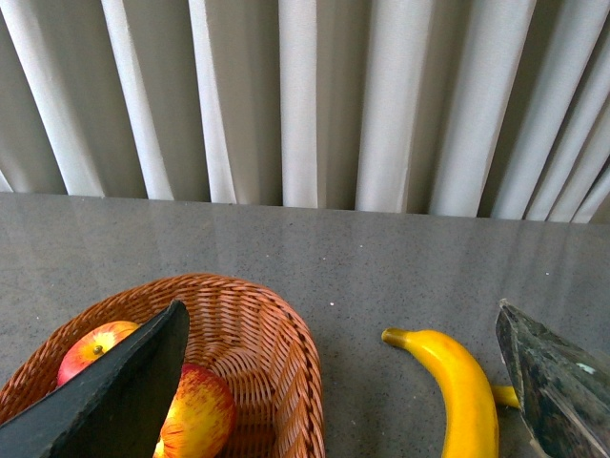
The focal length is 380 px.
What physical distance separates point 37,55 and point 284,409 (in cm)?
62.3

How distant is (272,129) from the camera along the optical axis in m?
0.66

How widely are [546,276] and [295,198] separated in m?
0.40

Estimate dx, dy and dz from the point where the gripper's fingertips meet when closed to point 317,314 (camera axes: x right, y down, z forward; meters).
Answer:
(0.007, 0.074, 0.353)

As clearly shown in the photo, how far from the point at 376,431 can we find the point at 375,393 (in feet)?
0.13

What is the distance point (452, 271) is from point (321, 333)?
220 millimetres

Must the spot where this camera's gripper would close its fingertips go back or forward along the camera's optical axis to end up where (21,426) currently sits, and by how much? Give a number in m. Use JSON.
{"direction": "back", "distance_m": 0.043}

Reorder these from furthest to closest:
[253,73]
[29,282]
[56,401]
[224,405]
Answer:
[253,73]
[29,282]
[224,405]
[56,401]

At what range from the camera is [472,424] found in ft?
0.99

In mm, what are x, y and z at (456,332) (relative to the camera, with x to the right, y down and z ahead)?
(173, 112, 432)

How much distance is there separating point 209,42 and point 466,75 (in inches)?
14.73

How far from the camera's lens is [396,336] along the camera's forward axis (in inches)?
15.78

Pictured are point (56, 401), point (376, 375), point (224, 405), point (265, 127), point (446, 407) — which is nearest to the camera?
point (56, 401)

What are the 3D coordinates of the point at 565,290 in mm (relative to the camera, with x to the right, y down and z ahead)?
(343, 74, 495)

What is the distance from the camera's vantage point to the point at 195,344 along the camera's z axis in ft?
1.28

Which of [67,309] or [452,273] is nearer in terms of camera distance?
[67,309]

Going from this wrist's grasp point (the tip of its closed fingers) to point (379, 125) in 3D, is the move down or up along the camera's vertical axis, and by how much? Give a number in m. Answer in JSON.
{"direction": "up", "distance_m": 0.191}

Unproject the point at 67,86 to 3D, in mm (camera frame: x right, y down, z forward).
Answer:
(-380, -237, 603)

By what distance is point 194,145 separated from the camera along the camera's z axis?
682mm

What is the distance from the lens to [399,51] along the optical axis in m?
0.53

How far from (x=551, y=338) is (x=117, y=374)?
89mm

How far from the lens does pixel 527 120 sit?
582 millimetres

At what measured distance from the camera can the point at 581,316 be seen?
45.5 cm

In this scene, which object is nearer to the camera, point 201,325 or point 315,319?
point 201,325

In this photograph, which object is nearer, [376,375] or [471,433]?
[471,433]

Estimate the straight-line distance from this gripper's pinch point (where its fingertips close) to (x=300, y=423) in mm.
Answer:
198

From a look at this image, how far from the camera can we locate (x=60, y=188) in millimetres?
745
